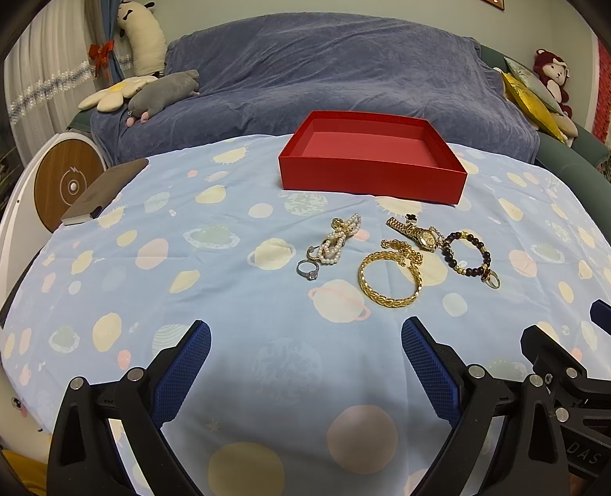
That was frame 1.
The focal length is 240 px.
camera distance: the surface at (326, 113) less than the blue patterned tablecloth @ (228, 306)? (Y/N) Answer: N
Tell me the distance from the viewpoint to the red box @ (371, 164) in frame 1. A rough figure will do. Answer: 0.27 meters
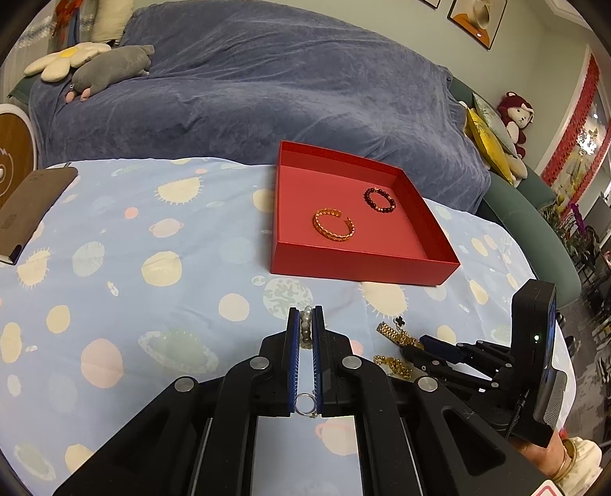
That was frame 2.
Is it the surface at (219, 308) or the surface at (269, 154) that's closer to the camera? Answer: the surface at (219, 308)
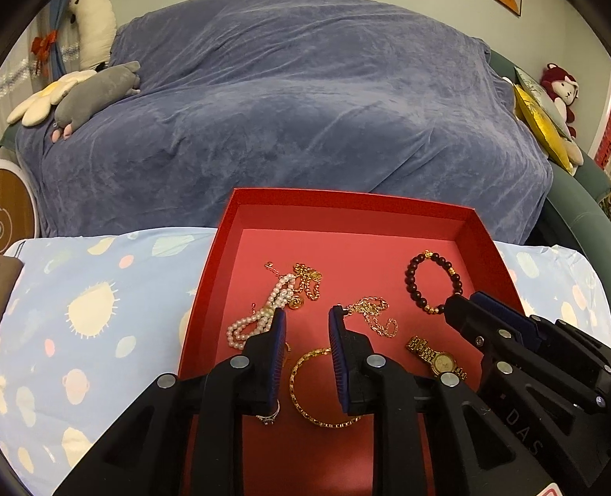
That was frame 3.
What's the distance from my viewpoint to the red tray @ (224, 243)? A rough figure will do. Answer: 0.18 meters
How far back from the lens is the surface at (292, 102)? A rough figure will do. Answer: 0.54 meters
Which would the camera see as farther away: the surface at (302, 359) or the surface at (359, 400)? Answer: the surface at (302, 359)
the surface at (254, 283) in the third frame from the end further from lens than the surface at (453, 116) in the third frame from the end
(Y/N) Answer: N
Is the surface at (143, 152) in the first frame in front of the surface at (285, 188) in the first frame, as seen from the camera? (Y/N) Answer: N
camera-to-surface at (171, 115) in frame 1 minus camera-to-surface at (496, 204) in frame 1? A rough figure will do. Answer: 0.56 meters
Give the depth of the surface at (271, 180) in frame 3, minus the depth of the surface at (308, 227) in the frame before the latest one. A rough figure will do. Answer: 0.29 meters
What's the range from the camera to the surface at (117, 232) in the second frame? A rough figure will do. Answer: 0.23 meters
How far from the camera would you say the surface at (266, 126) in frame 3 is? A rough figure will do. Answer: 0.54 meters
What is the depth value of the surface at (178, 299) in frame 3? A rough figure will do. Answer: 0.18 meters
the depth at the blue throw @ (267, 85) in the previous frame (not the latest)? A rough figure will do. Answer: 0.84 meters
